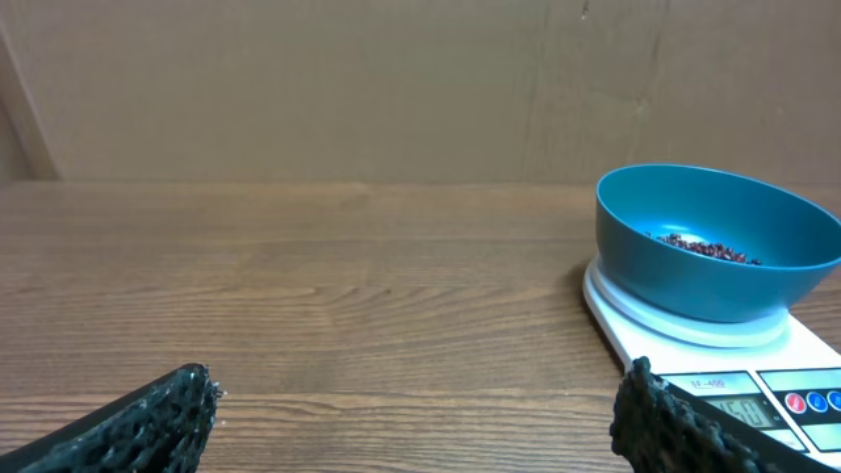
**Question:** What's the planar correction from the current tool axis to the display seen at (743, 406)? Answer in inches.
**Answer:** Move the gripper 8.1 in right and 5.6 in down.

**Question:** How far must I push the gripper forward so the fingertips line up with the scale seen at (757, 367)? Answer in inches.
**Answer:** Something like 6.0 in.

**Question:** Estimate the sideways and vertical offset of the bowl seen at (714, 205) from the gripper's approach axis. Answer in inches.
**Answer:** To line the gripper up with the bowl seen at (714, 205) in its own frame, it should move 10.5 in right and 2.8 in down.

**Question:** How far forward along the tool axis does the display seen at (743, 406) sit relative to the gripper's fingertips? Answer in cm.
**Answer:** Estimated 12.5 cm.

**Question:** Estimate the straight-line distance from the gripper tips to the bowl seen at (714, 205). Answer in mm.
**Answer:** Roughly 402 mm.

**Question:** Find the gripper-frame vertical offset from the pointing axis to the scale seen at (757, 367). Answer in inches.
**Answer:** The TCP, moving up or down in the gripper's frame to center on the scale seen at (757, 367), needs to go 5.4 in down.

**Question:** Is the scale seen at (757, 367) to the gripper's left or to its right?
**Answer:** Right for the scale seen at (757, 367).

